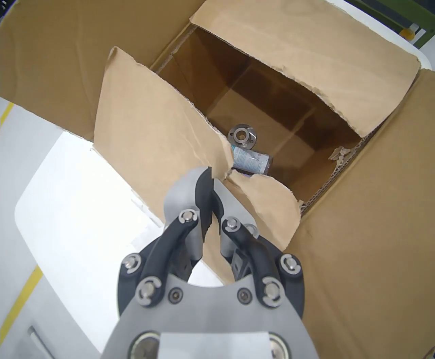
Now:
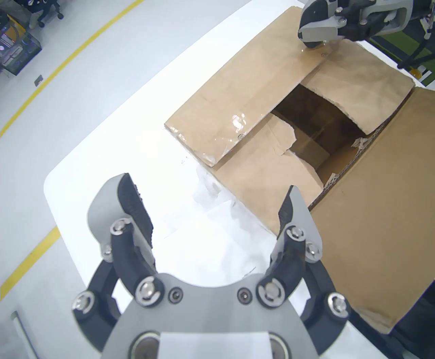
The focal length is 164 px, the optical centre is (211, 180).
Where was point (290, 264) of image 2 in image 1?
on the gripper
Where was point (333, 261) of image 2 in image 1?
hidden
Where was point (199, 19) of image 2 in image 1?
out of view
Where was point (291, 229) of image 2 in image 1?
on the gripper
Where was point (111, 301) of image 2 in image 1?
on the gripper
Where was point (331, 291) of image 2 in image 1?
on the gripper
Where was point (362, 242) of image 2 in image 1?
[329, 316]
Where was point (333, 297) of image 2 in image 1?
on the gripper
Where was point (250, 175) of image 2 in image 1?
hidden
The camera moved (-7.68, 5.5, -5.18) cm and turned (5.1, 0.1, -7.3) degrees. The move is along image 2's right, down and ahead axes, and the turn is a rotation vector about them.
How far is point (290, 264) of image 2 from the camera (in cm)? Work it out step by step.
Same point in image 1: it moves with the camera, so can't triangulate
Depth by eye ≈ 7.0 cm
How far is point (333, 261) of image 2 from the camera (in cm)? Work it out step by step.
Same point in image 1: hidden, so can't triangulate
Depth by eye ≈ 15.5 cm
